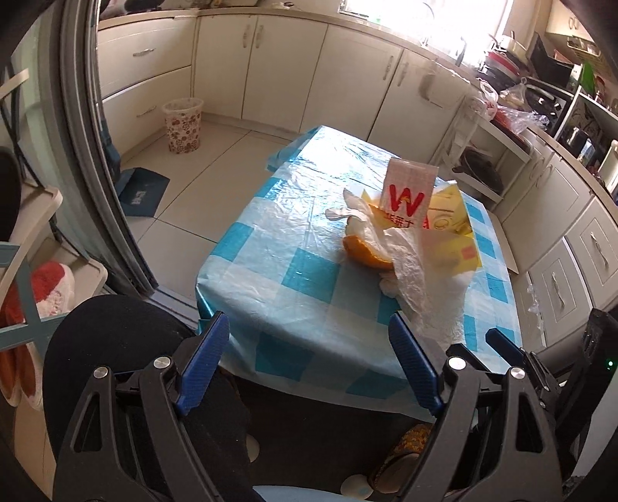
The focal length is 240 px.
What's the as-the-crow-flies distance from the spot at pixel column 256, row 372 to the spot at pixel column 297, row 55? In centimeters, please. Roughly is fine.
Approximately 126 cm.

Depth order question: does the spot at pixel column 256, row 372 come after the spot at pixel column 297, row 55 going away from the camera? Return a boolean.
false

what is distance of the spot at pixel column 122, row 283 to the camera
In centimeters, please. Roughly is fine.
Roughly 50 cm from the viewpoint.

